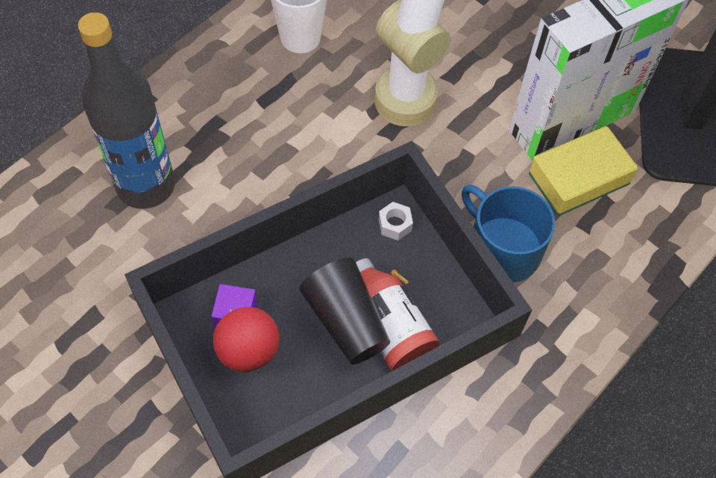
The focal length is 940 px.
The nearer to the camera, of the mug at (512,227) and the cup at (346,309), is the cup.
The nearer to the camera, of point (66,16) and the bottle at (124,120), is the bottle at (124,120).
The nearer to the camera, of point (83,126) and point (145,474), is point (145,474).
Point (285,366) appears at a camera distance of 108.7 cm.
